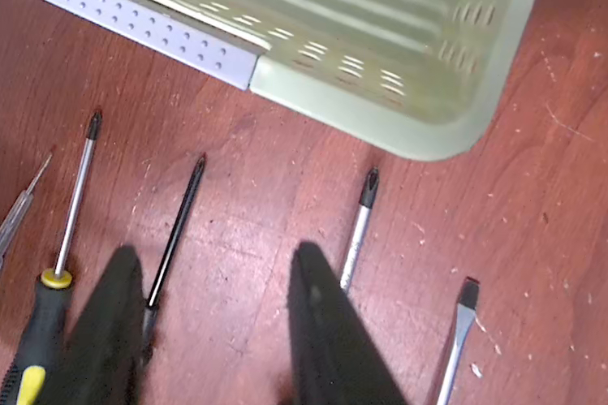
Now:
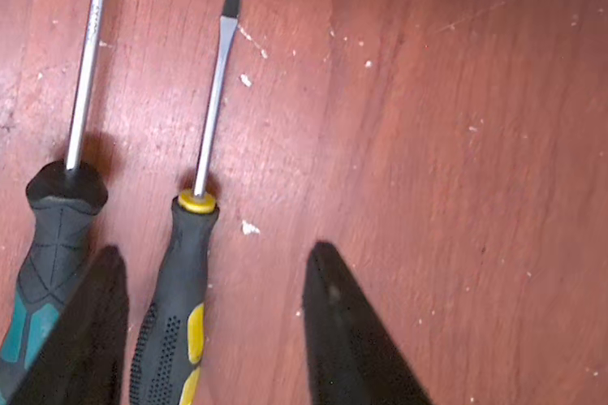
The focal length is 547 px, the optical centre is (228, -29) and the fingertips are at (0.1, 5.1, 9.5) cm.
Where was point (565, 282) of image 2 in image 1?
out of view
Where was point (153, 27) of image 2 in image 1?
[388, 294]
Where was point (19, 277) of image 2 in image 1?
out of view
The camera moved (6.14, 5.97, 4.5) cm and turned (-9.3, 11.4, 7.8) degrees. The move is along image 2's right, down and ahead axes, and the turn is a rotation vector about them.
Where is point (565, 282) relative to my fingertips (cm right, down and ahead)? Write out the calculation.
Same point in image 1: out of view, so can't triangulate
Estimated depth ~ 20.9 cm
Right of the camera ~ 12.9 cm
Down from the camera ~ 11.1 cm
From the fingertips = (right, down, depth) - fingertips = (12.9, 11.1, 20.9) - (0.1, 5.1, 9.5) = (12.8, 6.0, 11.4) cm
Is that point where the fingertips would close? no
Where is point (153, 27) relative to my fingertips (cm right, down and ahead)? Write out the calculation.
Same point in image 1: (388, 294)
Lens distortion: small
Corrected for the turn = (388, 294) rotated by (9.3, -11.4, -7.8) degrees = (299, 159)
Shift in x = 299 - 153 = 146 px
Pixels from centre = 299 - 228 = 71 px
Depth = (focal length * move right - pixels from centre * move ahead) / shift = (547 * 6.14 - 71 * 4.5) / 146 = (3358.58 - 319.5) / 146 = 3039.08 / 146 = 20.8 cm
Right of the camera = (x - centre x) * depth / focal length = (153 - 228) * 20.8 / 547 = -2.9 cm
Down from the camera = (y - centre y) * depth / focal length = (27 - (-29)) * 20.8 / 547 = 2.1 cm
From the fingertips = (right, down, depth) - fingertips = (-2.9, 2.1, 20.8) - (0.1, 5.1, 9.5) = (-3.0, -3.0, 11.3) cm
Is that point where the fingertips would close? no
